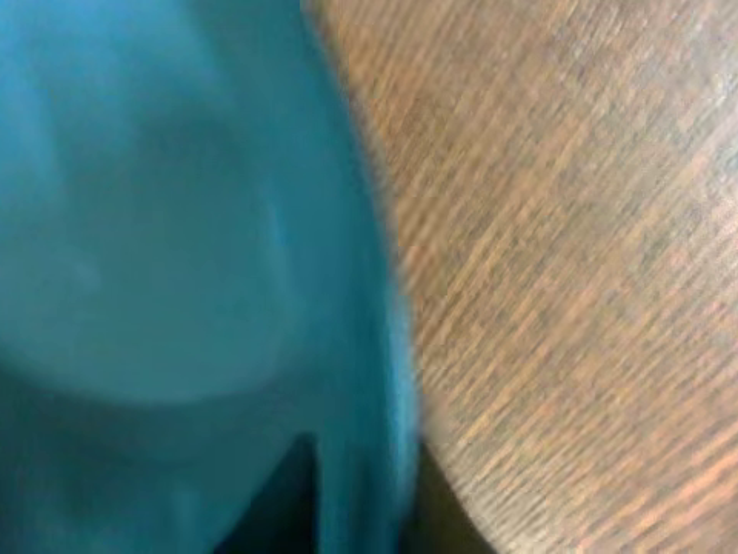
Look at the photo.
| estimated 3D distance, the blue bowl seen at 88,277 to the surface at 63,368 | 3.1 cm |
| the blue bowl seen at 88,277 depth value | 13.1 cm |
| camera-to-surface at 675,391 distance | 9.6 cm |
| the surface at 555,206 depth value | 9.5 cm |
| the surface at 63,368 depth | 14.0 cm |
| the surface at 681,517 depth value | 10.2 cm |
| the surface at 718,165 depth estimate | 8.5 cm |
